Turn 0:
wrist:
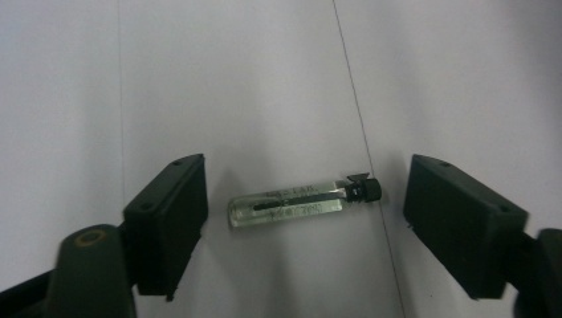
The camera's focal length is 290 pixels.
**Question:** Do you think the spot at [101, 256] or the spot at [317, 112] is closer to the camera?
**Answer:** the spot at [101, 256]

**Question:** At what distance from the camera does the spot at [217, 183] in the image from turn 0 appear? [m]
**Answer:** 0.107 meters

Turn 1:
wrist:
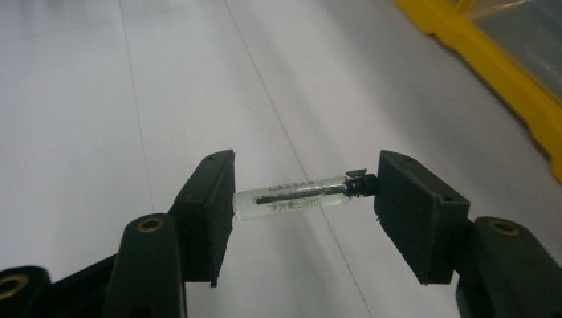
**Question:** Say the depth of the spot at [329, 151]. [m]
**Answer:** 0.189 meters

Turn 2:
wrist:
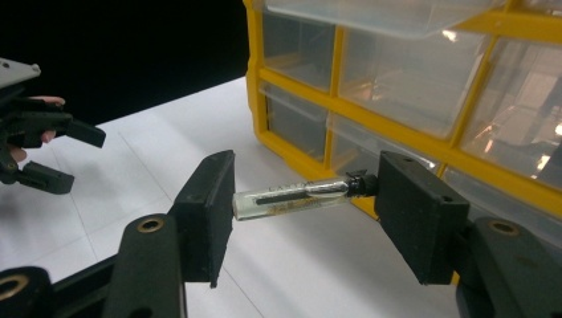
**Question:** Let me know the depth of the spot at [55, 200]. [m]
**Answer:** 0.352 meters

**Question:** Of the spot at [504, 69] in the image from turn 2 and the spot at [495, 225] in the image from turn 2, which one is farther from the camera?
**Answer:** the spot at [504, 69] in the image from turn 2

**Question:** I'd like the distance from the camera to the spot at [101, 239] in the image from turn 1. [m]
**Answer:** 0.158 meters

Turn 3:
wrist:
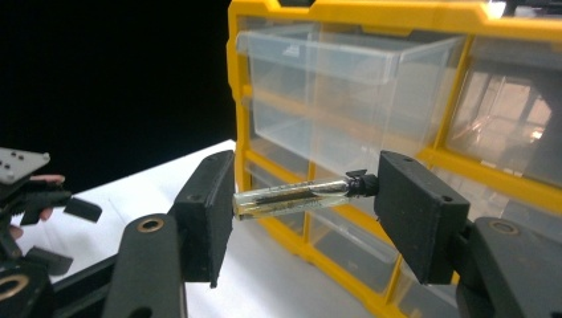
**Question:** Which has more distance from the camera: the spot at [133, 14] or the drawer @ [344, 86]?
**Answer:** the spot at [133, 14]

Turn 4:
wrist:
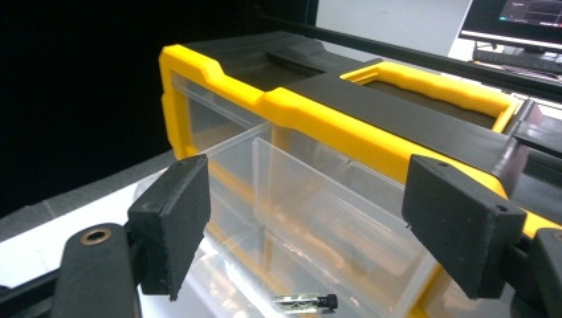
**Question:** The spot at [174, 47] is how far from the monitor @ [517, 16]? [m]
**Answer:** 1.572 meters

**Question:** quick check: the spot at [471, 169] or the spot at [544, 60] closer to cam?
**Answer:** the spot at [471, 169]

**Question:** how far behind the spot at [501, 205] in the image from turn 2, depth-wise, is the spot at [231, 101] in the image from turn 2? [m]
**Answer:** 0.349 meters

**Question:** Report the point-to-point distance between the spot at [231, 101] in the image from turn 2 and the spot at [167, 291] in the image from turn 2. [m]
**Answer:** 0.530 meters

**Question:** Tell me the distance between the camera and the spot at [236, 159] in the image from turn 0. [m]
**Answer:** 0.109 meters

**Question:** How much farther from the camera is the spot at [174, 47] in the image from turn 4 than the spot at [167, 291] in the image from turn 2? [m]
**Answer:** 0.198 meters

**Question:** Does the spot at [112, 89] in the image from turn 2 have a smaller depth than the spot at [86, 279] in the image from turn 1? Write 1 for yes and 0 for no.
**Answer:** 0

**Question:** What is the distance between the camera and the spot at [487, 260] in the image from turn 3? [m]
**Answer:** 0.057 meters

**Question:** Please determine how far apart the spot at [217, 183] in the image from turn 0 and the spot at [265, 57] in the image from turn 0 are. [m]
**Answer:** 0.055 meters

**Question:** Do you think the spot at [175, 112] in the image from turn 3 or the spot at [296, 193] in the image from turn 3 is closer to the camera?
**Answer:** the spot at [296, 193] in the image from turn 3

